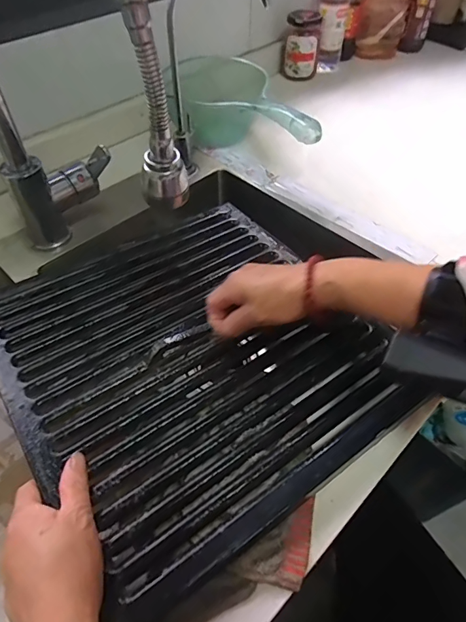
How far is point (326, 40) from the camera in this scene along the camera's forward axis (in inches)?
30.96

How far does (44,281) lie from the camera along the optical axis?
0.47 meters

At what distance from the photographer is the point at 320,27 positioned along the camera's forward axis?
75.5 centimetres

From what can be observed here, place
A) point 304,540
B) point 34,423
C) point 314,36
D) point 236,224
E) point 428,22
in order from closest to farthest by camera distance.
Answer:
point 304,540 → point 34,423 → point 236,224 → point 314,36 → point 428,22

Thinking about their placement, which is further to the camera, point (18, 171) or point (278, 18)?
point (278, 18)

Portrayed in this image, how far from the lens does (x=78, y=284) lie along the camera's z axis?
462mm

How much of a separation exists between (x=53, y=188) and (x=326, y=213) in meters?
0.34

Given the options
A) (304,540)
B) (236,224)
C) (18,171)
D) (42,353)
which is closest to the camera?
(304,540)

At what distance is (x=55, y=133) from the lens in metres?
0.60

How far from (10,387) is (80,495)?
0.432ft

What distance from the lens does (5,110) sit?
416 mm

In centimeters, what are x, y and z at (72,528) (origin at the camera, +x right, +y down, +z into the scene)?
(-10.4, 14.1, 27.4)

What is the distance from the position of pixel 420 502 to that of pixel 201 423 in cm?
79.1

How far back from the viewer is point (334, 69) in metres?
0.84

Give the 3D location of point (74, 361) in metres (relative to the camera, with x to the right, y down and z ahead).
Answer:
(-0.148, 0.047, 0.395)

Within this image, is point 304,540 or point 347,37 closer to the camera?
point 304,540

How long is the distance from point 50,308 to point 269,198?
325mm

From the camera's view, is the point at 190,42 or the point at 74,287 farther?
the point at 190,42

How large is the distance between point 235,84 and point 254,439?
586mm

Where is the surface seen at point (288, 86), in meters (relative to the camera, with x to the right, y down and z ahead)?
(0.105, -0.424, 0.797)

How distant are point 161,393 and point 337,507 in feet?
0.56

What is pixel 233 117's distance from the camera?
0.68m

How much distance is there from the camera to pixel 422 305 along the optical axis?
0.30 meters
